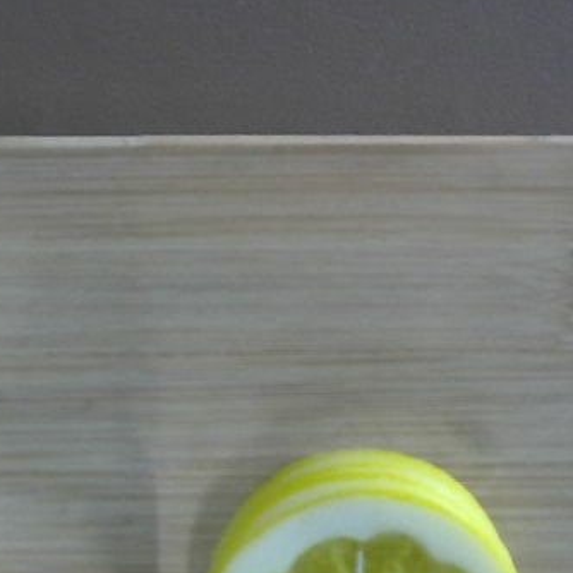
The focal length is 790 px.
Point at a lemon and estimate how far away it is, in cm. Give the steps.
Pixel: (362, 518)
Opposite edges: (234, 518), (489, 518)
Apparent size = 489 - 234 = 255 px
Real size ~ 4.7 cm
Distance from the camera = focal length * real size / apparent size = 790 * 4.7 / 255 = 14.6 cm
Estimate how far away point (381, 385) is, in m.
0.16
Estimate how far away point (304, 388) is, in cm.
16.1
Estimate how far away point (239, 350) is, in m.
0.16
